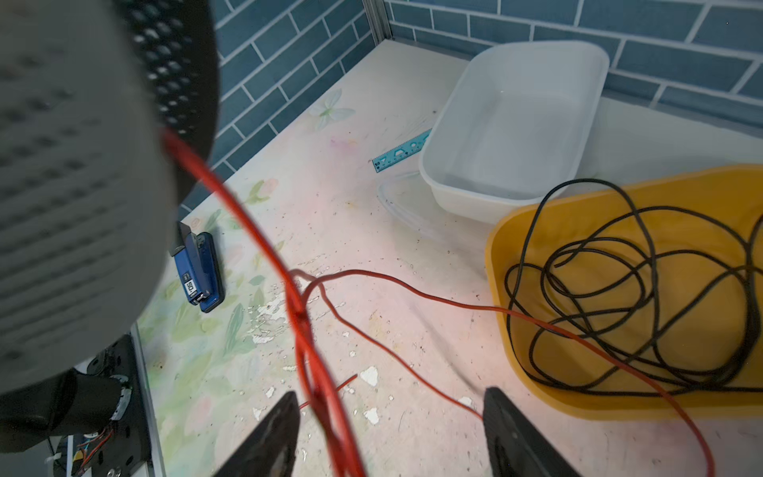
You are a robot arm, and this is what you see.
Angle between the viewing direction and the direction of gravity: 36 deg
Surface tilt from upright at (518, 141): 88 deg
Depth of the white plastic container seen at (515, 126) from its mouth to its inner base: 6.4 cm
